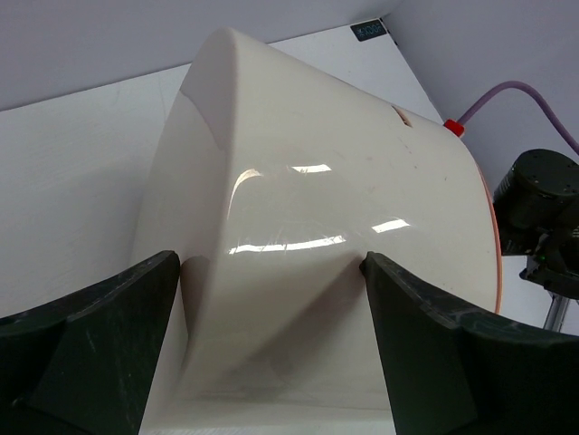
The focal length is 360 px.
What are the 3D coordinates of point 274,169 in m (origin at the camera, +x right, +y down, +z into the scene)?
(-0.003, -0.019, 0.132)

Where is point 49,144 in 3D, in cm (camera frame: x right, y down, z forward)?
(-21.5, -7.0, 32.4)

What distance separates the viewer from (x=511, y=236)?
1.149 feet

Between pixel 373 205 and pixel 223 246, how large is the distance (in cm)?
6.9

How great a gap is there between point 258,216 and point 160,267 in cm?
4.1

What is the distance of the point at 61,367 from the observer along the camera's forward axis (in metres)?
0.074

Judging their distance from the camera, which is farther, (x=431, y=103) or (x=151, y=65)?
(x=431, y=103)

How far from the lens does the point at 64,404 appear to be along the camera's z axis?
0.247 feet

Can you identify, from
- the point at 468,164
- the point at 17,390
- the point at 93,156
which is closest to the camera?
the point at 17,390

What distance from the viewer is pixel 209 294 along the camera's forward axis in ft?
0.388

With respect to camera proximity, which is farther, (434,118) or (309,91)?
(434,118)

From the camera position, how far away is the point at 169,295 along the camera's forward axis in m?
0.141

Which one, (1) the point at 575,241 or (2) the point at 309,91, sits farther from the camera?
(1) the point at 575,241

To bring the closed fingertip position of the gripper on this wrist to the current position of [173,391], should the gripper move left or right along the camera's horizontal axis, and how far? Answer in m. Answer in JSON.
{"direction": "left", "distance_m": 0.035}

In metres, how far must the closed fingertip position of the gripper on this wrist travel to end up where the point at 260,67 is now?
0.082

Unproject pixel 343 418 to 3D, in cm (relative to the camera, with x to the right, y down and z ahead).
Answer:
(3.0, 9.7, 17.4)

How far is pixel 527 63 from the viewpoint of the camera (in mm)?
647

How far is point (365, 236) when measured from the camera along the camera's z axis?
0.147 m

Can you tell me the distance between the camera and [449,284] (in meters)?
0.171

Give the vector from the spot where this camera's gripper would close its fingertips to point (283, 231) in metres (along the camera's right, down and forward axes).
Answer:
(0.006, -0.013, -0.020)

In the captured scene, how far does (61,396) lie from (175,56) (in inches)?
16.24

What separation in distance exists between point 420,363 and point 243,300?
6.0cm

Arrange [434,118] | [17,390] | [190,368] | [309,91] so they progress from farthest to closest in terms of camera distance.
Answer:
[434,118], [309,91], [190,368], [17,390]

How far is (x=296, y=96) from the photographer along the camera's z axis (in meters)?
0.153

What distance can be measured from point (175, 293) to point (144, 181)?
0.801 feet

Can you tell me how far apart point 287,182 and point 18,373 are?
3.78 inches

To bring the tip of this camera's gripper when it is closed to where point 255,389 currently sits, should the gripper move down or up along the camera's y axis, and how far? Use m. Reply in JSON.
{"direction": "down", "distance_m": 0.050}
